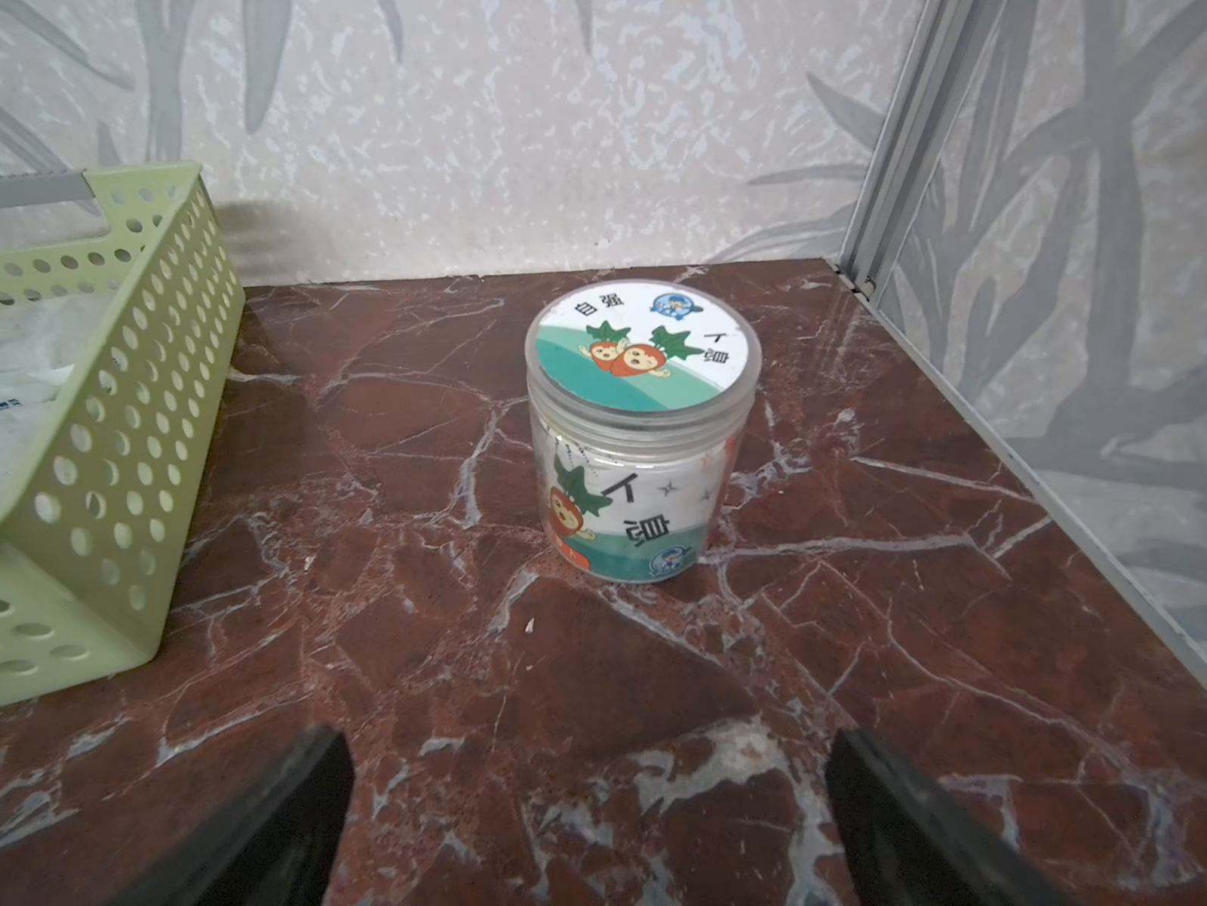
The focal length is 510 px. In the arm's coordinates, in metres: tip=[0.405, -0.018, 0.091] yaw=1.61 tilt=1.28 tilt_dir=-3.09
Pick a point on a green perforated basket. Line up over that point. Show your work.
Green perforated basket: pixel (23, 605)
Spot straight below the gripper: (595, 855)
Error right in the image ≈ -0.172 m
Error up in the image ≈ 0.047 m
Image right, in the arm's axes = (cos(yaw), sin(yaw)) = (cos(1.61), sin(1.61)) = (-0.039, 0.999)
Image up, in the arm's axes = (-sin(yaw), cos(yaw)) = (-0.999, -0.039)
Move = error right * image right + error up * image up = -0.172 * (-0.039, 0.999) + 0.047 * (-0.999, -0.039) = (-0.040, -0.174) m
New position = tip + move = (0.405, -0.018) + (-0.040, -0.174) = (0.365, -0.192) m
Length of the move = sqrt((-0.040)^2 + (-0.174)^2) = 0.179 m
Lined up before the move (within 0.02 m)? 0.179 >= 0.02, so no
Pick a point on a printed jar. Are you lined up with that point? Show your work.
Printed jar: pixel (641, 353)
Spot straight below the gripper: (595, 855)
Error right in the image ≈ 0.017 m
Error up in the image ≈ 0.118 m
Image right, in the arm's axes = (cos(yaw), sin(yaw)) = (cos(1.61), sin(1.61)) = (-0.039, 0.999)
Image up, in the arm's axes = (-sin(yaw), cos(yaw)) = (-0.999, -0.039)
Move = error right * image right + error up * image up = 0.017 * (-0.039, 0.999) + 0.118 * (-0.999, -0.039) = (-0.119, 0.012) m
New position = tip + move = (0.405, -0.018) + (-0.119, 0.012) = (0.286, -0.006) m
Length of the move = sqrt((-0.119)^2 + 0.012^2) = 0.120 m
Lined up (within 0.02 m)? 0.120 >= 0.02, so no
